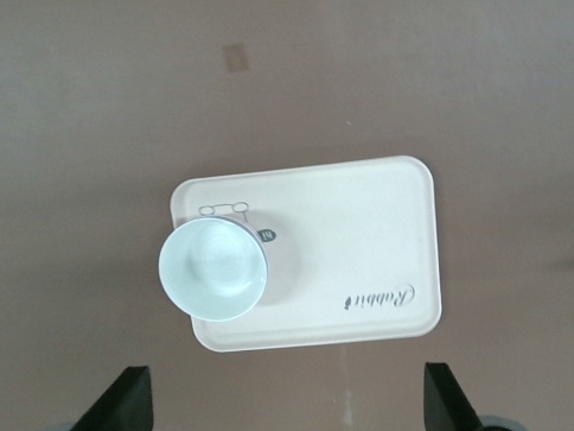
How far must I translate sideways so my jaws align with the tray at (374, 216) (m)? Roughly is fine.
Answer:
Right by 0.07 meters.
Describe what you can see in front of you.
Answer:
A white rectangular tray with rounded corners lies on a plain brownish surface, with a pale, empty cup or bowl at its left end. The tray has a line drawing and some dark lettering printed on it. The dark tips of my gripper show at the bottom of the view.
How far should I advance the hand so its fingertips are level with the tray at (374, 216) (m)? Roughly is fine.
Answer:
Approximately 0.38 meters.
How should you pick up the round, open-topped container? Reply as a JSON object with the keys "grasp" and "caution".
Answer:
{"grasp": "Open the jaws, place one inside and one outside the rim, then close gently and lift straight up", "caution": "Avoid squeezing hard or pushing sideways, since it could tip or slide"}
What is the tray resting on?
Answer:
A plain brownish surface
